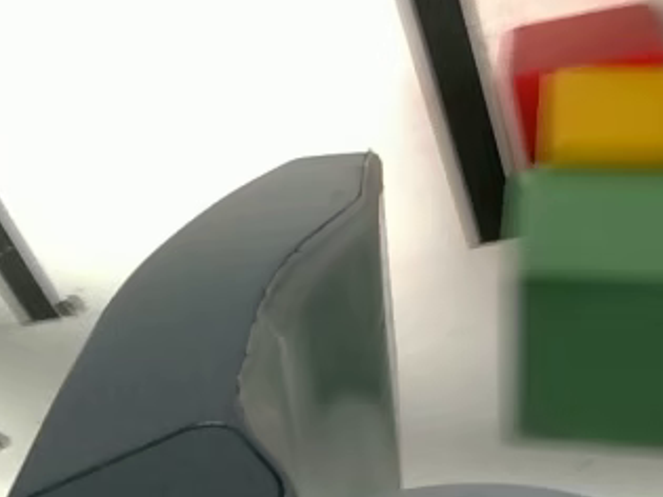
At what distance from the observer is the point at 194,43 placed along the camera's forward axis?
258mm

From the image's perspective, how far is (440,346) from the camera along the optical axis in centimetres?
30.2

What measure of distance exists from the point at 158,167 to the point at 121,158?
1.4 cm

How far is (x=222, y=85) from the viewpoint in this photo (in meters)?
0.26

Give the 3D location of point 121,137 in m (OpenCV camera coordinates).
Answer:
(-0.071, -0.038, 0.284)

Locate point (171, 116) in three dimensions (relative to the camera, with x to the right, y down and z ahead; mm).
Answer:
(-53, -44, 275)

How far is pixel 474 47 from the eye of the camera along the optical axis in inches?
9.39

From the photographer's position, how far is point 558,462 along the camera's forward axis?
0.32 metres

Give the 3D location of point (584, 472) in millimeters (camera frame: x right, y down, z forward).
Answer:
(100, 89, 321)

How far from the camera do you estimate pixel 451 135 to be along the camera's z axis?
255mm

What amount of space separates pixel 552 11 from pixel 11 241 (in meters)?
0.22

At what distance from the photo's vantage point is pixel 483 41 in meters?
0.24

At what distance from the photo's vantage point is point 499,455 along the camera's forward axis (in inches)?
12.83

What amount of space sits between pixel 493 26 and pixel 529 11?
11 millimetres

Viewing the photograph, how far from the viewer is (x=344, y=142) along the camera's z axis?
26.5cm

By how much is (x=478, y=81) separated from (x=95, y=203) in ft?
0.48

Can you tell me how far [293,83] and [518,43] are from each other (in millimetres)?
73

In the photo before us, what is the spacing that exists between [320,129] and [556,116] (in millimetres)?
100
